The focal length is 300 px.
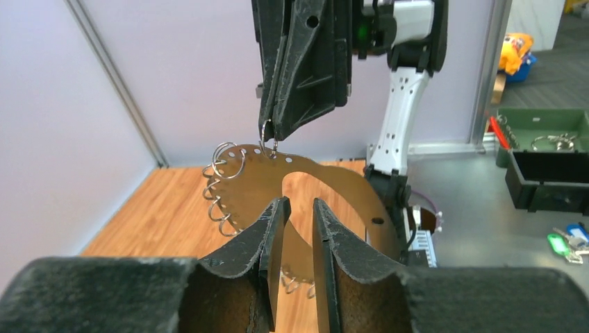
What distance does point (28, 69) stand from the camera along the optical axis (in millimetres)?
678

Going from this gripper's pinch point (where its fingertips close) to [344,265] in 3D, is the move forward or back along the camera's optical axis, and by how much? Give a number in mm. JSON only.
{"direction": "back", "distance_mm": 79}

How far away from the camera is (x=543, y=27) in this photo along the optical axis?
320.2 centimetres

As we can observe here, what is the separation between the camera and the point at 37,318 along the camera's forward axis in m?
0.030

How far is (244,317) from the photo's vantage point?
0.055 metres

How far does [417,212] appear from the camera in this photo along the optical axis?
66.7 cm

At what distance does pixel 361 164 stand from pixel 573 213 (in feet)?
1.527

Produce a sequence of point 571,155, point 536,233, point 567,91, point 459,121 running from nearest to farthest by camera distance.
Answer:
point 536,233 < point 571,155 < point 459,121 < point 567,91

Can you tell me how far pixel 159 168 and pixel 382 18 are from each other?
965mm

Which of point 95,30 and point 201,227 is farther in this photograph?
point 95,30

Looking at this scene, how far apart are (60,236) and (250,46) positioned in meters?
0.674

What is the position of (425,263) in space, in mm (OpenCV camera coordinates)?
(234, 176, 557)

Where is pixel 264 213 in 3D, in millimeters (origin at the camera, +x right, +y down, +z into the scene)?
(-14, 17, 120)

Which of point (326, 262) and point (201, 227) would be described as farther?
point (201, 227)

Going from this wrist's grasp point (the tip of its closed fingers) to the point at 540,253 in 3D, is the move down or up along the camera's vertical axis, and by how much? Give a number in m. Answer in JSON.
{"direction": "down", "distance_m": 0.136}

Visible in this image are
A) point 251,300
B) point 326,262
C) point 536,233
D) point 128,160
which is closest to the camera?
point 251,300

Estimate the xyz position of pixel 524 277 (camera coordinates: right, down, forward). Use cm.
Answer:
(2.5, 1.2, 3.4)

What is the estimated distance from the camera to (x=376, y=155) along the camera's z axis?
1.898 feet

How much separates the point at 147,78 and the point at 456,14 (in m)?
0.841

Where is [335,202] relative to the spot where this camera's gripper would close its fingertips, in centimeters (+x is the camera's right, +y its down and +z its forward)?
(8.8, 6.5, 59.5)

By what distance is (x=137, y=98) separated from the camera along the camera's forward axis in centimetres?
94.5

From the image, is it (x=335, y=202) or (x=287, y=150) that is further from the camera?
(x=287, y=150)

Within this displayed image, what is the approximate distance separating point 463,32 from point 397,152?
0.361 m

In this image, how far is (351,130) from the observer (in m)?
0.893

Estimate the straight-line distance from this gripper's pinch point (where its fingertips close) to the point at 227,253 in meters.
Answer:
0.071

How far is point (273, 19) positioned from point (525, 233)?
2.087ft

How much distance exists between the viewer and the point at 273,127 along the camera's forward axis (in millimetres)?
176
